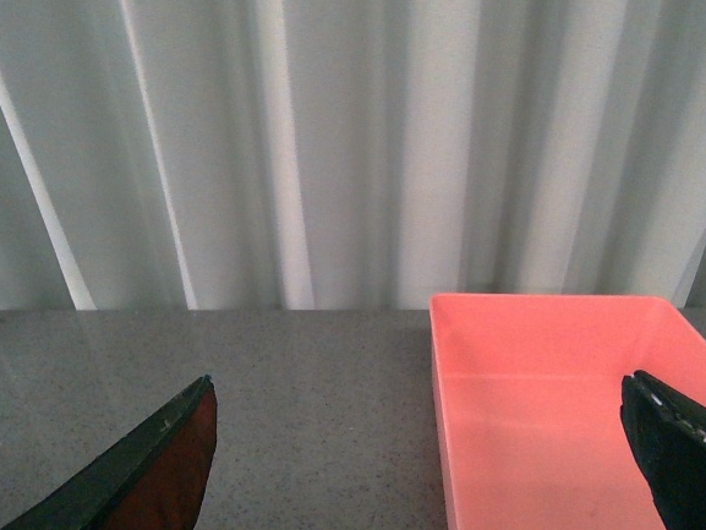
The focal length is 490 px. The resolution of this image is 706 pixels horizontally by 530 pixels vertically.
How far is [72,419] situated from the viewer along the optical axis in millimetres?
506

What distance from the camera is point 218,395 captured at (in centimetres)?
53.1

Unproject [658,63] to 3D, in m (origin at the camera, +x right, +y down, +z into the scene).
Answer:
(0.347, -0.230, 0.543)

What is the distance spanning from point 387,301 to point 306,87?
1.018ft

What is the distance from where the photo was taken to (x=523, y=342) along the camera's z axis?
522 mm

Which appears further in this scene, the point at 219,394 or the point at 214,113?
the point at 214,113

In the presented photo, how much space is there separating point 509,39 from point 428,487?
18.45 inches

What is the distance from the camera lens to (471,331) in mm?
518

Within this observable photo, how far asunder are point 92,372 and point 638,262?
2.311ft

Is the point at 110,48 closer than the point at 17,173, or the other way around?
the point at 110,48

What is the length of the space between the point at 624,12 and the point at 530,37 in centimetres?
9.3

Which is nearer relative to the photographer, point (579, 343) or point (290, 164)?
point (579, 343)

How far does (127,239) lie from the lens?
67.8 cm

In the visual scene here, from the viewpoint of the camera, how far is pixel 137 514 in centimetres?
7.2

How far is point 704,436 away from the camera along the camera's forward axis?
75 mm

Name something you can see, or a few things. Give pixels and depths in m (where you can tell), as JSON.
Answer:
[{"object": "desktop", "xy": [284, 406], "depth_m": 0.513}, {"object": "curtain", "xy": [344, 136], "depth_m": 0.582}, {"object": "bin", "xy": [564, 420]}]

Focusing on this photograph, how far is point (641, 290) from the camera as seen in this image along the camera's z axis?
2.134 ft

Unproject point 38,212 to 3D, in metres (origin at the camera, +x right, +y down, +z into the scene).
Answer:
(-0.404, -0.068, 0.637)
